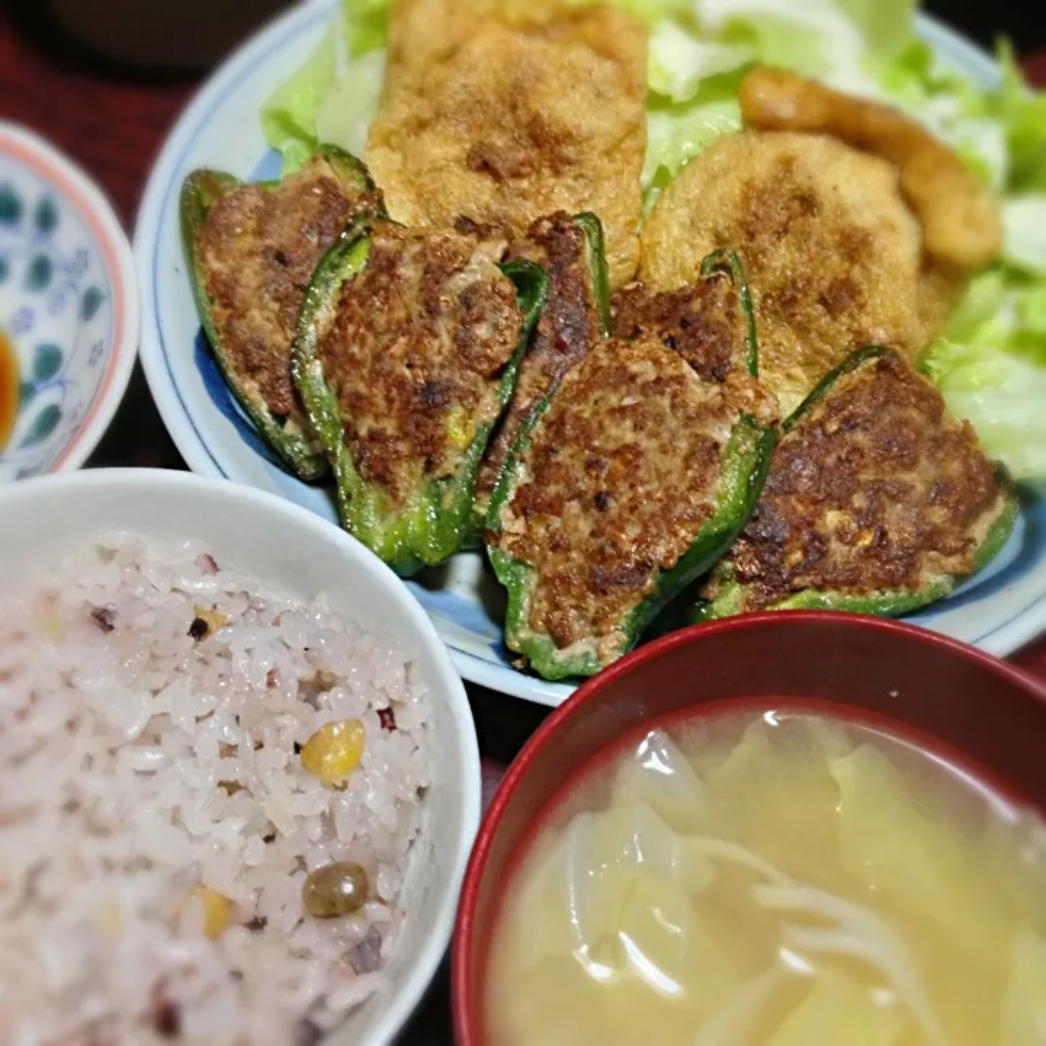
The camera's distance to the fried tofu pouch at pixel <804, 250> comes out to 34 cm.
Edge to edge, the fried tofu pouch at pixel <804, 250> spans 6 cm.
